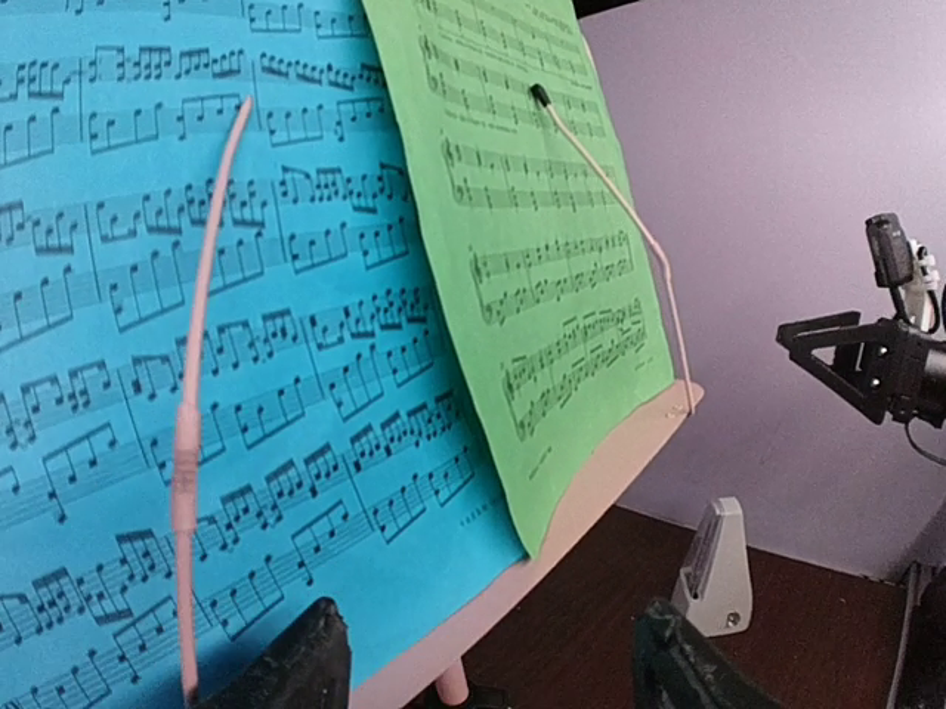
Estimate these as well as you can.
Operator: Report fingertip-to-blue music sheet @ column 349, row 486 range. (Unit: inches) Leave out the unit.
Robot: 2.3
